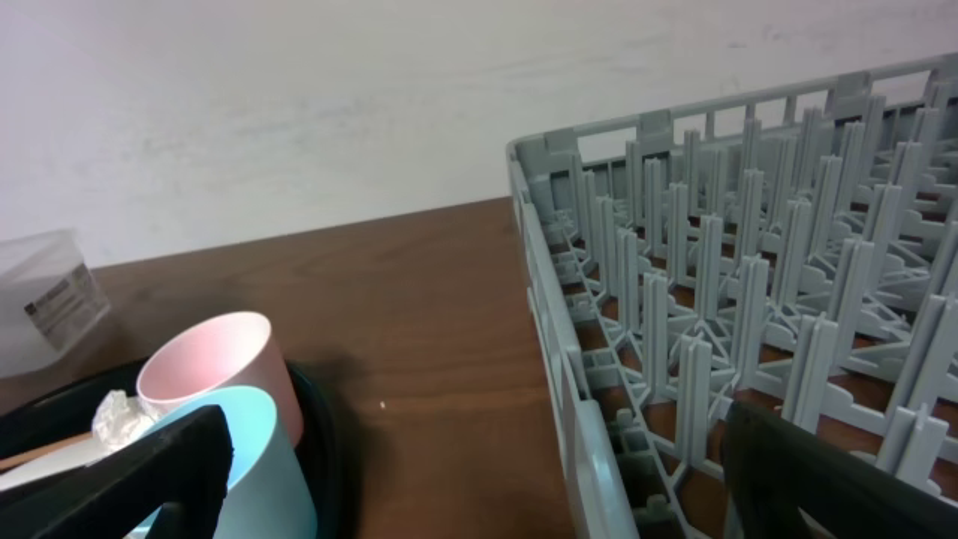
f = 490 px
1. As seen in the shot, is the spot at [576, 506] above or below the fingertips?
below
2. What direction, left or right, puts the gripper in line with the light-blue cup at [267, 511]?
left
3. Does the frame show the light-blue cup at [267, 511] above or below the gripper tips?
below
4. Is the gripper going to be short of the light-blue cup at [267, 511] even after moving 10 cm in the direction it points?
no
